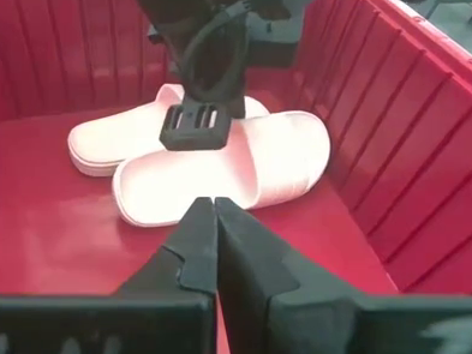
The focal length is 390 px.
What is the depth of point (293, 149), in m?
0.44
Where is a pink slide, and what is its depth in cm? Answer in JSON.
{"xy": [264, 169], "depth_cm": 41.2}
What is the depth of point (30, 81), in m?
0.48
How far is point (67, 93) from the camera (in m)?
0.50
